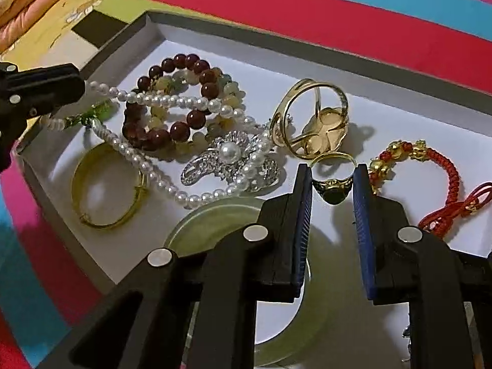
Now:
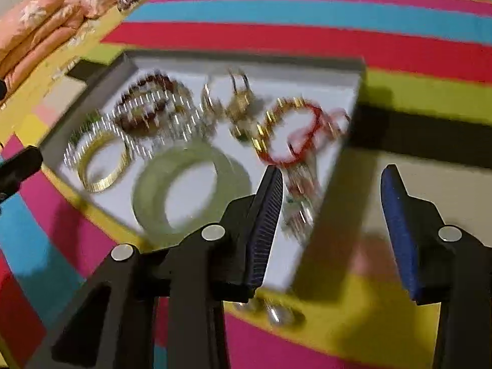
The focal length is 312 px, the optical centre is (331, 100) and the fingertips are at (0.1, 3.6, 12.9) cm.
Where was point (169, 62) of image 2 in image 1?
[212, 39]
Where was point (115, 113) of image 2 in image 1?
[128, 110]
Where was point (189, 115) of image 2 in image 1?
[245, 140]
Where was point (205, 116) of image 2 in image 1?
[270, 146]
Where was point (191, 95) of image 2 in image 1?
[245, 102]
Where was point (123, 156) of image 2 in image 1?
[137, 186]
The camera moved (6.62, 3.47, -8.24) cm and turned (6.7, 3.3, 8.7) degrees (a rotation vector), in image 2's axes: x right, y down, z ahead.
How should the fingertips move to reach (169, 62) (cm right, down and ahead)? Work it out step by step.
Same point in image 1: (212, 39)
Lens distortion: too large to triangulate
Depth ≈ 29.8 cm
Right of the camera ≈ -17.3 cm
Down from the camera ≈ -4.1 cm
From the fingertips = (right, down, depth) - fingertips = (-17.3, -4.1, 29.8) - (0.1, 3.6, 12.9) = (-17.4, -7.7, 16.9) cm
Between the fingers? no
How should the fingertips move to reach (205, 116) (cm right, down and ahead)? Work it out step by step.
Same point in image 1: (270, 146)
Lens distortion: small
Corrected for the turn = (270, 146) rotated by (-6.7, -3.3, -8.7) degrees = (260, 195)
Parallax in y = 195 - 116 = 79 px
Pixels from centre = 195 - 100 = 95 px
Depth = (focal length × move down - pixels from centre × move ahead) / parallax = (312 × 3.47 - 95 × (-8.24)) / 79 = (1082.64 - (-782.8)) / 79 = 1865.44 / 79 = 23.6 cm
Right of the camera ≈ -10.1 cm
Down from the camera ≈ 1.3 cm
From the fingertips = (right, down, depth) - fingertips = (-10.1, 1.3, 23.6) - (0.1, 3.6, 12.9) = (-10.2, -2.3, 10.7) cm
Between the fingers? no
